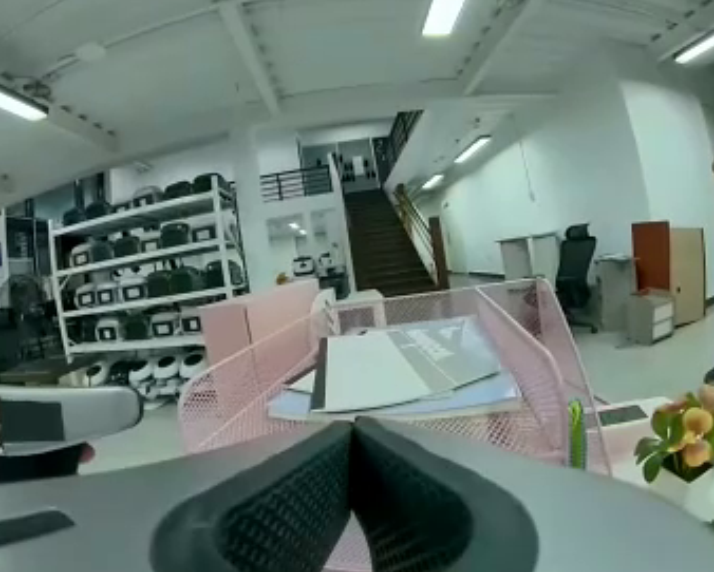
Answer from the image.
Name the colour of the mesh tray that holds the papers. Pink
Where along the depth axis is the point at (393, 359), counting from the camera? Around 0.30m
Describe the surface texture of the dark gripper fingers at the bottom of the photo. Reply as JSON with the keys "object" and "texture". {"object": "gripper fingers", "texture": "a fine grid of small raised bumps"}
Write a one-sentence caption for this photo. A gripper points at a mesh tray of papers in a bright, open workspace with a staircase at the back.
Ranking the spot at (581, 53) and the spot at (176, 20) by distance from the camera, which comes out farther? The spot at (581, 53)
